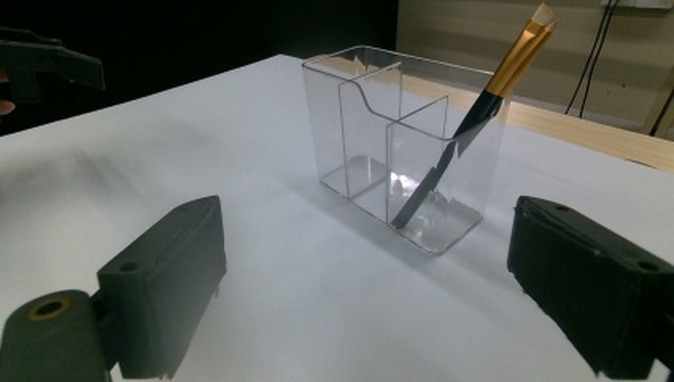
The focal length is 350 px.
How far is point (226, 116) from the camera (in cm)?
42.7
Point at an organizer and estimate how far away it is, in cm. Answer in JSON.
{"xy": [390, 99], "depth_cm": 25.6}
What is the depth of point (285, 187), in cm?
29.8
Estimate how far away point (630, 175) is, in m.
0.269
